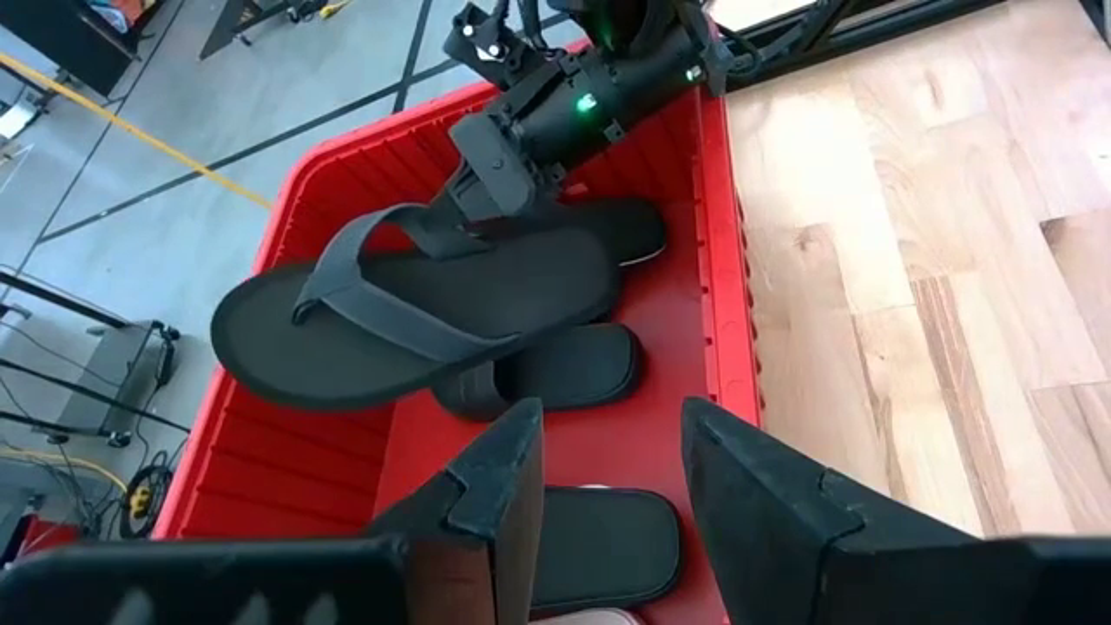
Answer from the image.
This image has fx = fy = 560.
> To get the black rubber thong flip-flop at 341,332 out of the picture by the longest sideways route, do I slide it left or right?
right
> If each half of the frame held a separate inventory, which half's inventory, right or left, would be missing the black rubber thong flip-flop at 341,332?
right
